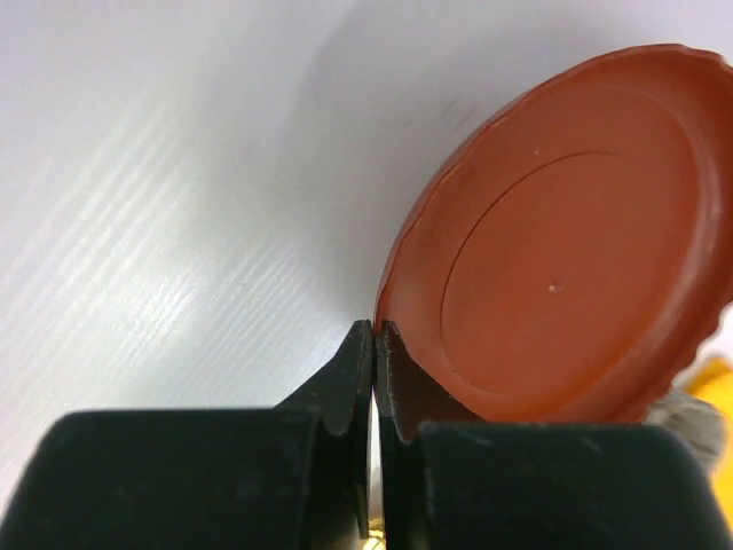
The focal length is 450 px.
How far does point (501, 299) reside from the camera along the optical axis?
6.75 inches

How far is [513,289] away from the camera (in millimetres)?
172

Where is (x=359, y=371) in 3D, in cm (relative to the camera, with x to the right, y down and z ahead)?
(-0.3, 2.1, 9.9)

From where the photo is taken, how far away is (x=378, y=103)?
0.591ft

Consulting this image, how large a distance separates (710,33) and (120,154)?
0.261m

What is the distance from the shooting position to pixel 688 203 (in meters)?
0.180

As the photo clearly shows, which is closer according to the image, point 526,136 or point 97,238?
point 526,136

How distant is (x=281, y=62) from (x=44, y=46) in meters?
0.079

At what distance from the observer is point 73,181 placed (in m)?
0.164

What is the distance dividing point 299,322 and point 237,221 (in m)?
0.052

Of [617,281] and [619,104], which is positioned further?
[617,281]

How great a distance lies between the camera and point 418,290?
155 millimetres

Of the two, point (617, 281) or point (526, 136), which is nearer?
point (526, 136)

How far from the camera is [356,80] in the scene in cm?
17.6

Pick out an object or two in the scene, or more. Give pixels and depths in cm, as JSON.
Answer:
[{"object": "plate", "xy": [573, 252], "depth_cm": 17.4}]

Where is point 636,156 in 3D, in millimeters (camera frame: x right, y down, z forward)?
(98, -44, 164)

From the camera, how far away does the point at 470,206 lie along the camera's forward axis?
0.151 metres

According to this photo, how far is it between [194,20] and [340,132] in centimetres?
6.5
